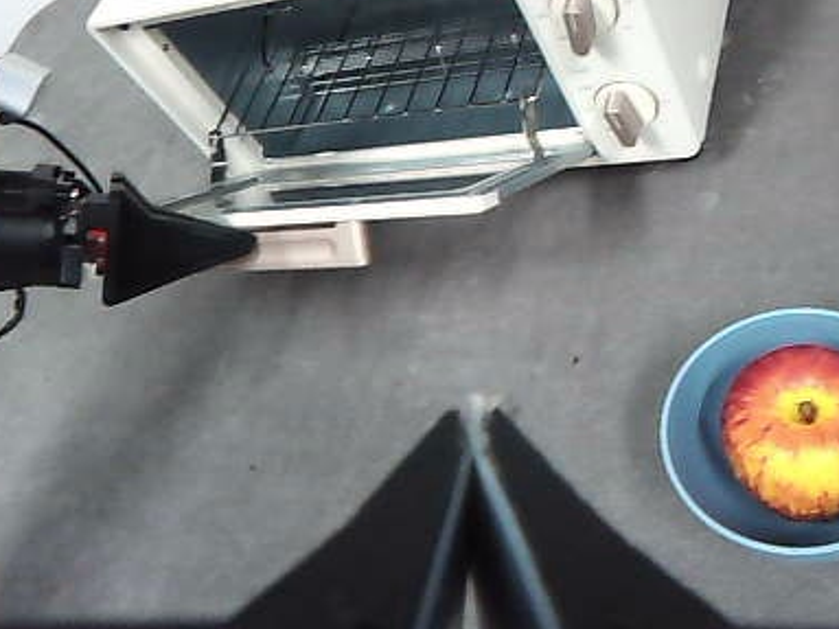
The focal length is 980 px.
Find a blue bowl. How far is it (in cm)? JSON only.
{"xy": [691, 419], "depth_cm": 48.3}
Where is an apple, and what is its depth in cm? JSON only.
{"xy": [807, 415], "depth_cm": 44.0}
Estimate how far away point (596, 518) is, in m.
0.096
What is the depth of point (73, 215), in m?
0.521
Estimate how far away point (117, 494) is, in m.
0.660
